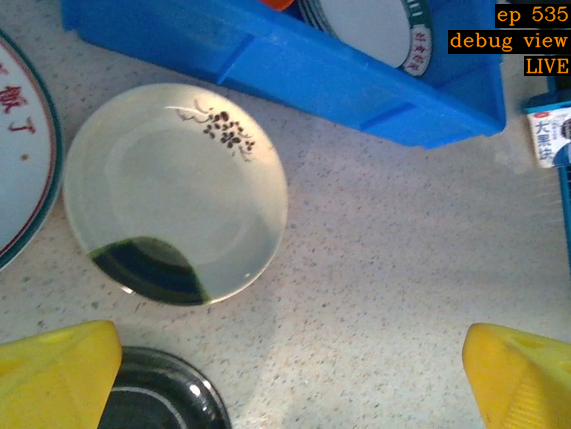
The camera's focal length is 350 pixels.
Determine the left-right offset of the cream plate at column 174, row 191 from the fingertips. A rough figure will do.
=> 3 inches left
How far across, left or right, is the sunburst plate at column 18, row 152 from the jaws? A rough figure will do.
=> 6 inches left
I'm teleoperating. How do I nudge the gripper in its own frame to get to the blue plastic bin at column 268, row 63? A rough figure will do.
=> 1 inch left / 2 inches up / 7 inches forward
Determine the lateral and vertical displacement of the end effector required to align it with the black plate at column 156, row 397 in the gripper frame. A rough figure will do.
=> 3 inches left / 5 inches down
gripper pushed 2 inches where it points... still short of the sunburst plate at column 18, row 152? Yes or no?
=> yes
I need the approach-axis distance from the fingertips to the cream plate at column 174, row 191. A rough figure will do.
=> 6 inches
